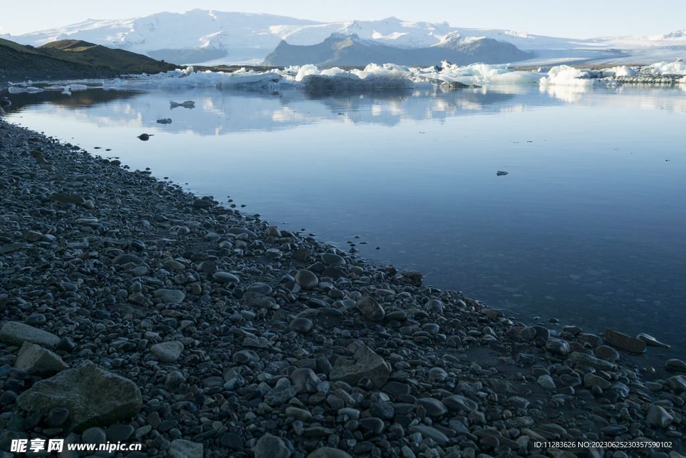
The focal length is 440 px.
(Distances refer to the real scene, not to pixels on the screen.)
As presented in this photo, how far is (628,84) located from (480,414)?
8546 centimetres

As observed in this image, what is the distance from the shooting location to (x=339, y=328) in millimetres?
4773

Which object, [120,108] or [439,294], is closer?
[439,294]

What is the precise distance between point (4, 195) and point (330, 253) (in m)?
5.94

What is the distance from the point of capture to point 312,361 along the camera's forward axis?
13.0 ft

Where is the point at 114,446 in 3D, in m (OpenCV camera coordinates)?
(-1.48, 1.40, 2.87)

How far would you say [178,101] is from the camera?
132ft

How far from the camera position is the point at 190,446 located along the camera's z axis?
116 inches

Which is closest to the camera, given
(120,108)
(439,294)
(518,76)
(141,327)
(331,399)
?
(331,399)

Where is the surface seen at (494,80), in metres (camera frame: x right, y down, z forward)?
(26.44, -26.03, 77.88)

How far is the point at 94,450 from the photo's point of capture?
111 inches

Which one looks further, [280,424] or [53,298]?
[53,298]

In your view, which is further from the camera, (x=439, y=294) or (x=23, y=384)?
(x=439, y=294)

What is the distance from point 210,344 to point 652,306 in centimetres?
511

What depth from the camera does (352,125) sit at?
22.6 meters

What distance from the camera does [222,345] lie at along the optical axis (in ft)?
13.6

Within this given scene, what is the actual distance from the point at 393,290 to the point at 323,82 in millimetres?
54942

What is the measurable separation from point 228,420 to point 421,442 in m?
1.40

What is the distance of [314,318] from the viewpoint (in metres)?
4.93

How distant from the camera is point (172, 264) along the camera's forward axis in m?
5.85

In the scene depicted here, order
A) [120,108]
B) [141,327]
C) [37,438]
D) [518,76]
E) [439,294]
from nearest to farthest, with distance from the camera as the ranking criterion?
[37,438] → [141,327] → [439,294] → [120,108] → [518,76]

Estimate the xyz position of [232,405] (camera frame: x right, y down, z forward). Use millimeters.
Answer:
(-843, 1340, 3383)

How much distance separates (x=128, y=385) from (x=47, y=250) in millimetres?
3610
